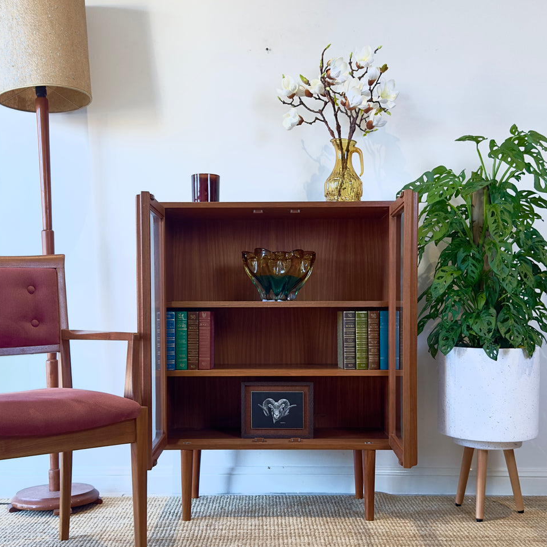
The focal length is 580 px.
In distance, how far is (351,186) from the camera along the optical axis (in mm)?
2098

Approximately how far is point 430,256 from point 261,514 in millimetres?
1183

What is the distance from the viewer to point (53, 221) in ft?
7.69

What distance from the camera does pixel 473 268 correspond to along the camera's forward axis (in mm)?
1974

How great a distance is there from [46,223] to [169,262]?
463 millimetres

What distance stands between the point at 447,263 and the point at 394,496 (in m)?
0.94

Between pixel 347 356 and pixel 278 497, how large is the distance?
0.67m

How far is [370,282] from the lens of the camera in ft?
7.46

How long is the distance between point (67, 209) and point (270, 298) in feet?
3.06

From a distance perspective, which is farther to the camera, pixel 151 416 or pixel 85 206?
pixel 85 206

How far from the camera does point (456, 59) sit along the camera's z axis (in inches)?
93.0

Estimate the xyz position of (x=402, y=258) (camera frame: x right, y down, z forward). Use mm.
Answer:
(413, -47, 1869)

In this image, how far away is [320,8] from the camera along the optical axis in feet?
7.72

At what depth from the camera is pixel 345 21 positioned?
2351 millimetres

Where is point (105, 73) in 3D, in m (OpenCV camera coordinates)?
(-0.68, -0.81, 2.35)

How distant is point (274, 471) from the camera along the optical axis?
2320 mm

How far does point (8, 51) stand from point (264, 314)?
1318 millimetres

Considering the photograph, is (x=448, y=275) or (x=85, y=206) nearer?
(x=448, y=275)

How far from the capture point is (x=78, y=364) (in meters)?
2.34

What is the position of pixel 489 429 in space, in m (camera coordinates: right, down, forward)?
(0.72, 0.52, 1.96)
